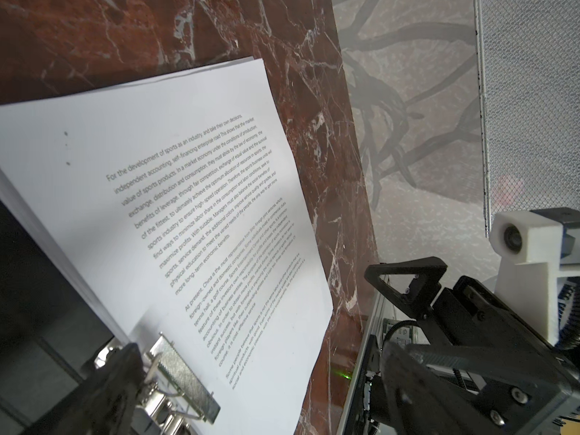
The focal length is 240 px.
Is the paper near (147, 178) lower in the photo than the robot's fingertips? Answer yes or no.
no
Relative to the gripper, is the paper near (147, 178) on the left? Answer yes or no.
yes
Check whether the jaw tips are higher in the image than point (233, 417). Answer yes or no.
yes
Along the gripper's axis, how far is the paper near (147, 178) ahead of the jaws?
approx. 3 in
